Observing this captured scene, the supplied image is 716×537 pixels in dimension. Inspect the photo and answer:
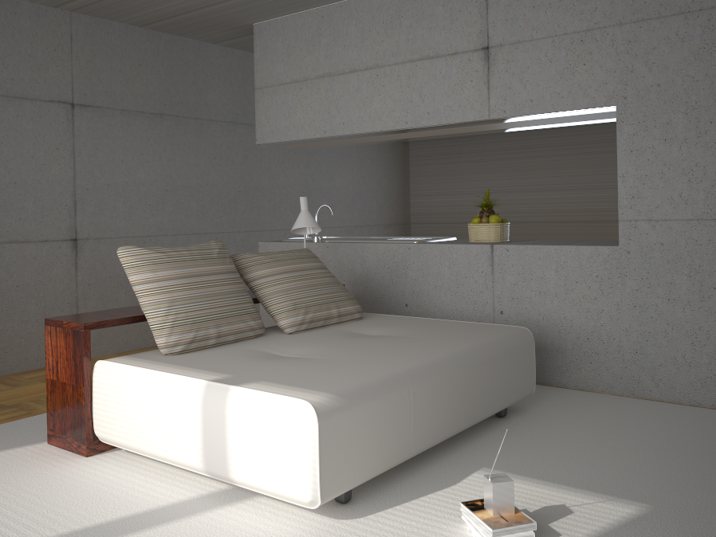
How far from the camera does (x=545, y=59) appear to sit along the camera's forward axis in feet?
16.3

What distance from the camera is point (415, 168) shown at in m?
10.5

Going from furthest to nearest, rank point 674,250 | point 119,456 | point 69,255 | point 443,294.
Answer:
1. point 69,255
2. point 443,294
3. point 674,250
4. point 119,456

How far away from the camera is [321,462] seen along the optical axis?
2902 millimetres

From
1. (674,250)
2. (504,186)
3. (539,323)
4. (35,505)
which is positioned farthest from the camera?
(504,186)

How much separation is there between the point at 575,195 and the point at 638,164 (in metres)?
4.53

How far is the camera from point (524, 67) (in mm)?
5082

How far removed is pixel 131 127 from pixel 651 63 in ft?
15.2

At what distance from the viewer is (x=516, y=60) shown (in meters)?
5.11

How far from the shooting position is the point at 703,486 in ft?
10.9

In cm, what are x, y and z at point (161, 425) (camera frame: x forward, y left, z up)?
(346, 95, -75)

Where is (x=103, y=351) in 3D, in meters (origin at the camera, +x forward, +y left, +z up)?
(6.59, 2.36, -0.77)

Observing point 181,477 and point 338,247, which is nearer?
point 181,477

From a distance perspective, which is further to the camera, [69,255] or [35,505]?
[69,255]

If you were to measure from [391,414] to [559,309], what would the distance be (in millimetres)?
2238

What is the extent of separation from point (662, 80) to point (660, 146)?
0.43 m

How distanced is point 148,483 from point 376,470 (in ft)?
3.69

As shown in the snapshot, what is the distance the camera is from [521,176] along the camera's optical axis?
952cm

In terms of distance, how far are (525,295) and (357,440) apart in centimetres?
253

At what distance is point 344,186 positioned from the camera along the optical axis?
9341 millimetres

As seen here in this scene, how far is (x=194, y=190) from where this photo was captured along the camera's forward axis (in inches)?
289

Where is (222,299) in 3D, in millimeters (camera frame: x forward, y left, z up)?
(4197, 802, -180)
